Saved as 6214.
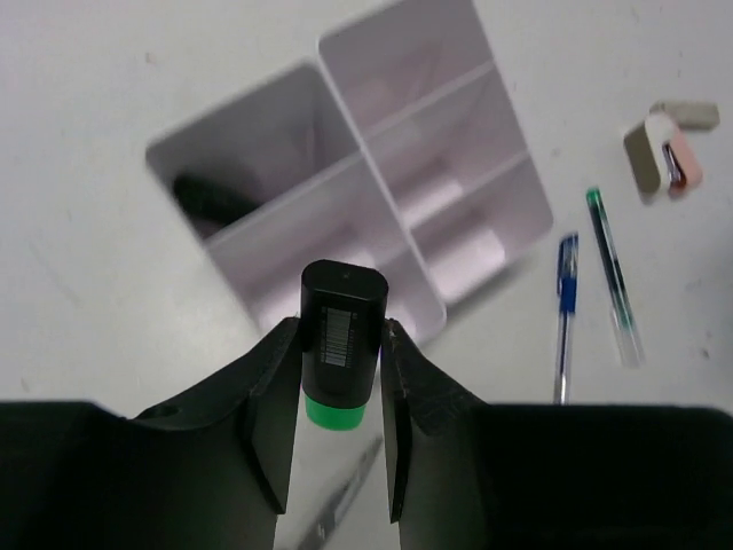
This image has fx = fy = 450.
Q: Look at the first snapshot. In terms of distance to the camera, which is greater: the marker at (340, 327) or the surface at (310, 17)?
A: surface at (310, 17)
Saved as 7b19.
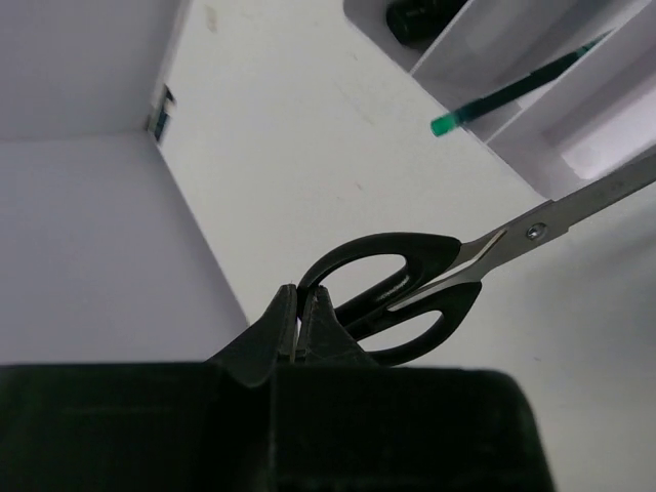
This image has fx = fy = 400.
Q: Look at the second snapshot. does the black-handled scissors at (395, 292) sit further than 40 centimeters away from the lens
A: No.
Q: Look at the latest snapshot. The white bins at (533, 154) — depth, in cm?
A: 24.7
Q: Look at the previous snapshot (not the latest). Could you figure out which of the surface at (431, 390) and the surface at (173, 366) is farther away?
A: surface at (173, 366)
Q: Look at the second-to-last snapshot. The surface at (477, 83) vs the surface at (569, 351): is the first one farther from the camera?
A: No.
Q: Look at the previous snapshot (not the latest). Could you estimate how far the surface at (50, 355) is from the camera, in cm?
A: 30.3
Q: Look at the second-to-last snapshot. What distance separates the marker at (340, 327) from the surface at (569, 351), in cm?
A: 26.5
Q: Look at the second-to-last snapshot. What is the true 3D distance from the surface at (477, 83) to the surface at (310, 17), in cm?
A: 19.4
